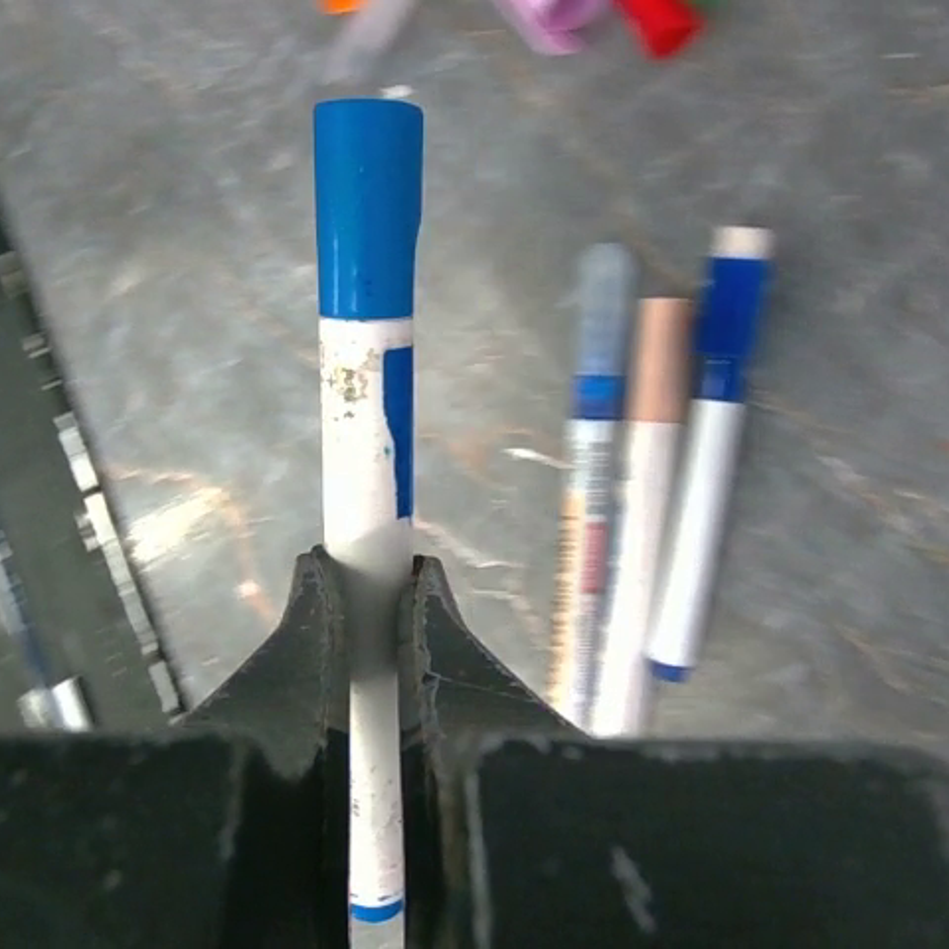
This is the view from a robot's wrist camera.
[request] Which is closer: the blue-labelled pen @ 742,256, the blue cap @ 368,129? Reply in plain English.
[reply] Between the blue-labelled pen @ 742,256 and the blue cap @ 368,129, the one that comes first in depth is the blue cap.
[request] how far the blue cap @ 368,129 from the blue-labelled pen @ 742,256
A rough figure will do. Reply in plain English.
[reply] Measured in 3D, the distance from the blue cap @ 368,129 to the blue-labelled pen @ 742,256 is 11 centimeters.
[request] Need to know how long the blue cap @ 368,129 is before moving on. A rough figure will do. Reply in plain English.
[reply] In the real world, the longest dimension of the blue cap @ 368,129 is about 3 centimeters.
